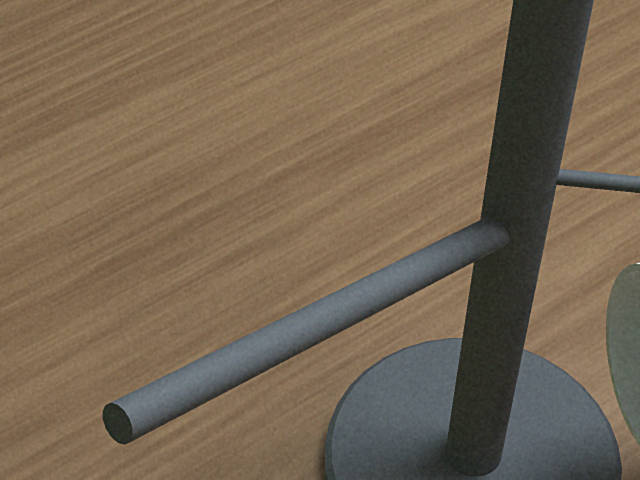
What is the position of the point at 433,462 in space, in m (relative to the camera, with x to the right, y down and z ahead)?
(0.051, 0.099, 0.683)

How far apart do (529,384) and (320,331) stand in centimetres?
25.2

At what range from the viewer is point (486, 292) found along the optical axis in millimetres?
584

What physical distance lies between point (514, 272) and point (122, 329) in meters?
0.245

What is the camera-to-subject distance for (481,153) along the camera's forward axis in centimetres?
82.8

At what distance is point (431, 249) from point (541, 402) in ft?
0.658

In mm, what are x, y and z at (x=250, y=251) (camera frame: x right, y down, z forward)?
(-35, 6, 780)

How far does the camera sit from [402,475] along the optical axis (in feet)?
2.225

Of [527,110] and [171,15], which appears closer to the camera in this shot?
[527,110]

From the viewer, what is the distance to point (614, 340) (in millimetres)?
615

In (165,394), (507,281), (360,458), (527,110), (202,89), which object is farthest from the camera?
(202,89)

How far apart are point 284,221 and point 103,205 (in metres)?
0.095

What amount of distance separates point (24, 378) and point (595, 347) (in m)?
0.275

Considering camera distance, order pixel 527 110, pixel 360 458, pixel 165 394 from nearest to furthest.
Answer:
pixel 165 394 → pixel 527 110 → pixel 360 458

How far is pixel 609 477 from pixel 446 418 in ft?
0.253

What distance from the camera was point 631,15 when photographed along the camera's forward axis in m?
0.905

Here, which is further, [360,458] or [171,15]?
[171,15]

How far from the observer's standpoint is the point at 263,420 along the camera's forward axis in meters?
0.712

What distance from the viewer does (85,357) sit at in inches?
28.90

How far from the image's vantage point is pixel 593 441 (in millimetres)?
692

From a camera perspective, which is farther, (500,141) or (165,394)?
(500,141)

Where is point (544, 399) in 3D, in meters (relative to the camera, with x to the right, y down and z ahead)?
(0.104, 0.074, 0.706)

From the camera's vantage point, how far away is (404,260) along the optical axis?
52.0cm
